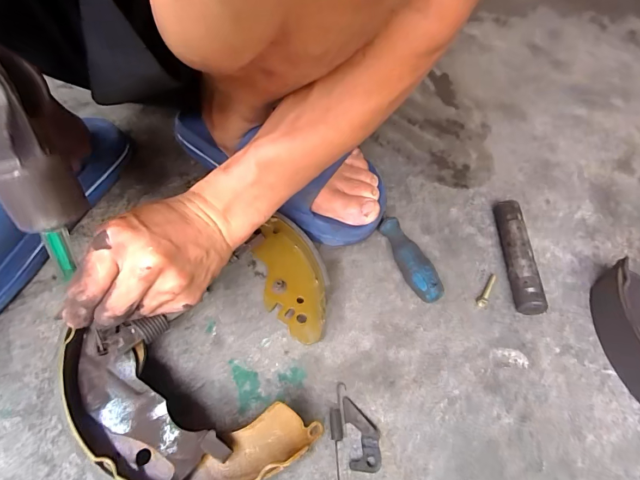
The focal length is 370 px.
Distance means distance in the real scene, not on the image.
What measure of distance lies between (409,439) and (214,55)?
28.8 cm

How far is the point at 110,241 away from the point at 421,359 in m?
0.254

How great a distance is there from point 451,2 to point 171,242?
23.8 cm

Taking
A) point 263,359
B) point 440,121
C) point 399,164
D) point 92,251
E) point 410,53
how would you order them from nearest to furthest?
point 92,251
point 410,53
point 263,359
point 399,164
point 440,121

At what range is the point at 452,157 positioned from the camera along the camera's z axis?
0.466 m

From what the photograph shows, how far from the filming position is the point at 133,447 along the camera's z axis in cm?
24.7

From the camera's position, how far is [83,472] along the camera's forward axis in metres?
0.260

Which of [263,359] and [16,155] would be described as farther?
[263,359]

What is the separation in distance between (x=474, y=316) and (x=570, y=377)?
0.089 m

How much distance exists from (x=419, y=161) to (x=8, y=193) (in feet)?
1.310

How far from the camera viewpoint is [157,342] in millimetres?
315

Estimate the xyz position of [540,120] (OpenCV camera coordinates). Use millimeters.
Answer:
(310, -167, 521)

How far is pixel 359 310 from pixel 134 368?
192 mm

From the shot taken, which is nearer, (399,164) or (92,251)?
(92,251)

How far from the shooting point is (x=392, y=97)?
275 millimetres

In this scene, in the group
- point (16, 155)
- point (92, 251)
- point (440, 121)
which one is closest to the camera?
point (16, 155)

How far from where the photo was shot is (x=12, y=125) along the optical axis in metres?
0.175

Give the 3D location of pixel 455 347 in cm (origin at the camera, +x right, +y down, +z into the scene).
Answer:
(11.9, 9.6, 32.0)

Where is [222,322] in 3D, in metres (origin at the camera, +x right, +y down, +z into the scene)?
(-0.089, 0.076, 0.330)

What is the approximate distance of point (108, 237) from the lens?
22.2cm

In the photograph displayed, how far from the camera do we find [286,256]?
0.344 meters

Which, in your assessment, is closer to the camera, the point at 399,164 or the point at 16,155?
the point at 16,155

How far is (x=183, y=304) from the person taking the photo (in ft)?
0.841
